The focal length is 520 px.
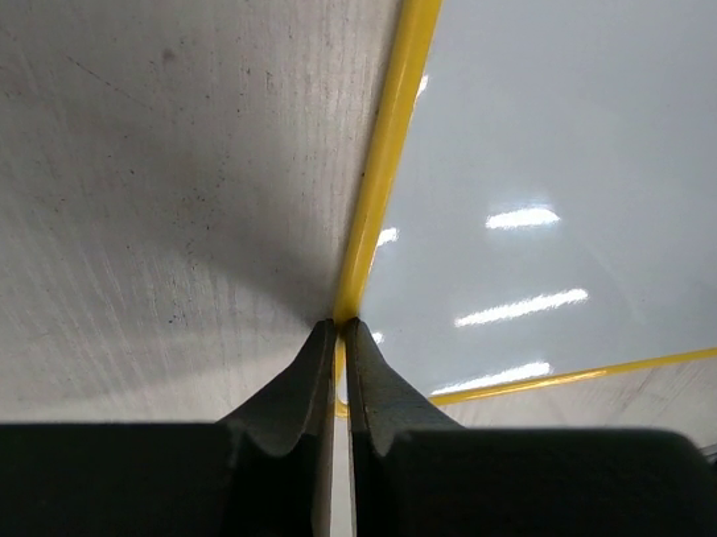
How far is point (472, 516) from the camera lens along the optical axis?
0.098ft

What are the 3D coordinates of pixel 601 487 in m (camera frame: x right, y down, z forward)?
(0.015, 0.013, 0.031)

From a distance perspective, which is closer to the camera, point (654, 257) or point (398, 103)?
point (398, 103)

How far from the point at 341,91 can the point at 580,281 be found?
11.3 centimetres

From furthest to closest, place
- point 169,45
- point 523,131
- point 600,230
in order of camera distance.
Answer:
point 600,230 → point 523,131 → point 169,45

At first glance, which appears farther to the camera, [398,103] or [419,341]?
[419,341]

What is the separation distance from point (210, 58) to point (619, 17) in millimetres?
84

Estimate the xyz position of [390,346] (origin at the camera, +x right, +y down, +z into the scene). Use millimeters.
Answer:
(10, 25, 168)

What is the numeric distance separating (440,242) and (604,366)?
0.133 metres

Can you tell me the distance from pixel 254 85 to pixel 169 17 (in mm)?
18

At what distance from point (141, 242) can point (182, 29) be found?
0.047 m

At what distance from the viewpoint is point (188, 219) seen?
11.2cm

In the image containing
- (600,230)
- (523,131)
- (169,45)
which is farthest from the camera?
(600,230)

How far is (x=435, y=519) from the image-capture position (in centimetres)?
3.1

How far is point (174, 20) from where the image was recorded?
8.5cm

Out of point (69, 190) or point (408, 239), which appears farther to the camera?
point (408, 239)

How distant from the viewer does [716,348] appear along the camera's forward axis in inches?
9.78

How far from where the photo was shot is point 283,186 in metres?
0.114

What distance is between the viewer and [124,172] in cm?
10.0

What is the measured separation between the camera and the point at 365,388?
0.094 meters

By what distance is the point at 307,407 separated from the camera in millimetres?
85

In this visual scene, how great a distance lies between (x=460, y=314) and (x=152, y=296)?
0.307 ft

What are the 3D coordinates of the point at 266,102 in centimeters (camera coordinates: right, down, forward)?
(-1.8, -3.2, 10.0)
